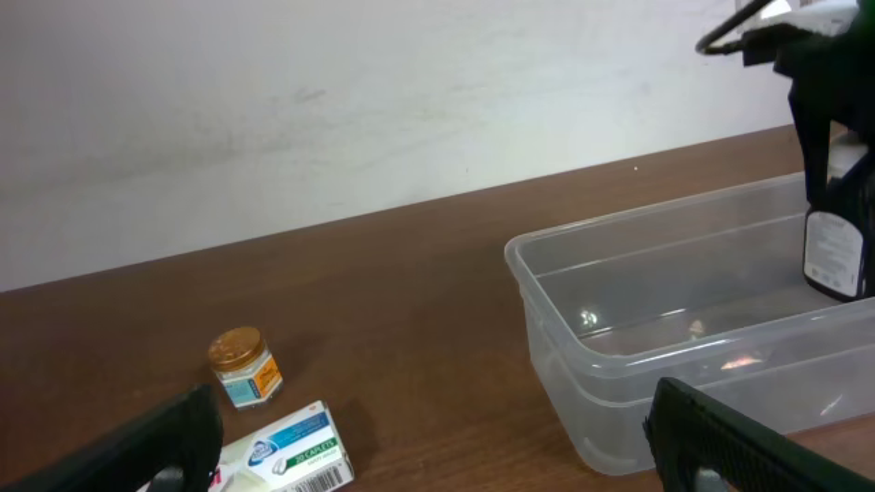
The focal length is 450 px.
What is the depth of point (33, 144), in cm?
50.3
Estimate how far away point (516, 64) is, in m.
0.567
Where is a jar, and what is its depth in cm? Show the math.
Position in the image: (241, 360)
Edges: (227, 332), (261, 402)
Size in the image = sqrt((261 - 227)^2 + (402 - 332)^2) = 78 px
Real size: about 5.8 cm
Depth = focal length * real size / size in the image = 450 * 5.8 / 78 = 33.5 cm
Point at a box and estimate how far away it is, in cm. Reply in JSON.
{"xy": [295, 459], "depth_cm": 25.4}
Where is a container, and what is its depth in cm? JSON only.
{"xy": [666, 293], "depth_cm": 34.3}
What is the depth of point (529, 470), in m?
0.260
